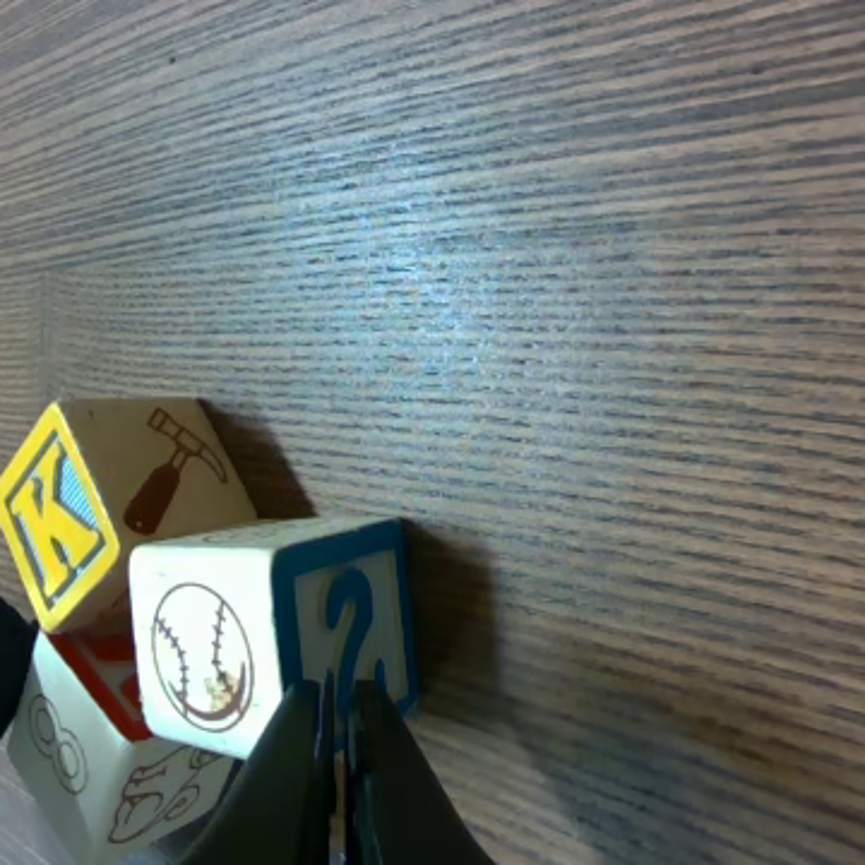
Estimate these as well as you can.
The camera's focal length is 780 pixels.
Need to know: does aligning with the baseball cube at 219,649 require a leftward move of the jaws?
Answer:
Yes.
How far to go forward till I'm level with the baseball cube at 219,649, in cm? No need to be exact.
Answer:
1 cm.
